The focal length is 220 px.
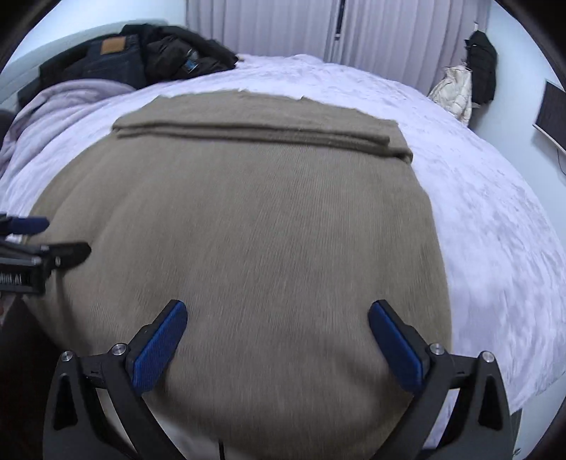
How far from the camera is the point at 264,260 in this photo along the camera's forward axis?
0.384 feet

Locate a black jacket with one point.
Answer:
[187, 57]

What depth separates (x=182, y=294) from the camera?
10.4cm

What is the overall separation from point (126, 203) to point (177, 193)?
4.6 cm

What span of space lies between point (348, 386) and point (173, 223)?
136mm

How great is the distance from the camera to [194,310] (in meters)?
0.099

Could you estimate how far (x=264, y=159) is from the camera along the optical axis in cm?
17.3

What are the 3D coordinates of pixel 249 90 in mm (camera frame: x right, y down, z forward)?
(-70, -375, 445)

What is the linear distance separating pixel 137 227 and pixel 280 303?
0.107 metres

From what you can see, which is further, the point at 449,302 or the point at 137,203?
the point at 137,203

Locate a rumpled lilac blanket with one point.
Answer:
(57, 106)

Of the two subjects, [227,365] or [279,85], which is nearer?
[227,365]

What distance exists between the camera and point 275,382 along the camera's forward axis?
0.264ft

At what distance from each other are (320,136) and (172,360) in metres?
0.209

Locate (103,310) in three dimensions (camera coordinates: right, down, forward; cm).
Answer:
(-10.0, 4.0, 9.1)

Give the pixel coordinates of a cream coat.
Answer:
(454,92)

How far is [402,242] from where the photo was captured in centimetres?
12.7

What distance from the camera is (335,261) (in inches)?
4.66

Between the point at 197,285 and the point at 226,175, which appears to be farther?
the point at 226,175

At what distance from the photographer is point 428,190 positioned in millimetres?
189
